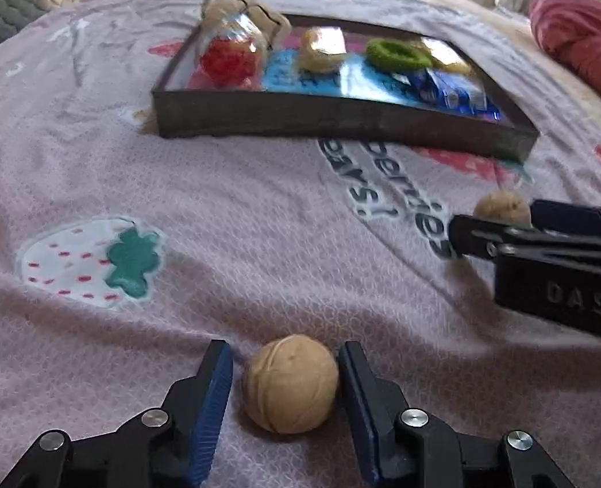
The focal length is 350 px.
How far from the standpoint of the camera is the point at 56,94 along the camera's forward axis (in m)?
0.256

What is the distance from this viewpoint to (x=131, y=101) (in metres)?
0.252

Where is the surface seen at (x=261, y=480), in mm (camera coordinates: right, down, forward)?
(-11, 72, 90)

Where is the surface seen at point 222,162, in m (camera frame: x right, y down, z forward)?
(-0.046, -0.049, 0.206)

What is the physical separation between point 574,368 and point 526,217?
0.083 metres

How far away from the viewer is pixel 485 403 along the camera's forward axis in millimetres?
110

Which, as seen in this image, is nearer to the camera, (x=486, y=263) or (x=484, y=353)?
(x=484, y=353)

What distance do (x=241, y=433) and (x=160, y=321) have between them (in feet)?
0.175

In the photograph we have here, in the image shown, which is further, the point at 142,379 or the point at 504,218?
the point at 504,218

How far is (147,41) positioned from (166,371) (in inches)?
15.69

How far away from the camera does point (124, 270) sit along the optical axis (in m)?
0.142

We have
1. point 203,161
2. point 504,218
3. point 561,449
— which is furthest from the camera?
point 203,161

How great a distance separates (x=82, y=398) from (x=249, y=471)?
2.56 inches

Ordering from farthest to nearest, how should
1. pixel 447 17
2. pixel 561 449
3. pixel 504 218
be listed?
1. pixel 447 17
2. pixel 504 218
3. pixel 561 449

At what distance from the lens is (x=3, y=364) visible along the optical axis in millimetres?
100

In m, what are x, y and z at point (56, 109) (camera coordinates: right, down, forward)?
(-0.209, -0.119, 0.237)

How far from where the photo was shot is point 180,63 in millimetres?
265

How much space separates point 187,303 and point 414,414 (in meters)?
0.095

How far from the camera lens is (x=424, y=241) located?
0.173m

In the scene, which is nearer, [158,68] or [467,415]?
[467,415]

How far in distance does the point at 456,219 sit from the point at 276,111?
133 millimetres

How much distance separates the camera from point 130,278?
5.50 inches

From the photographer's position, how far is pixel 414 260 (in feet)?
0.533
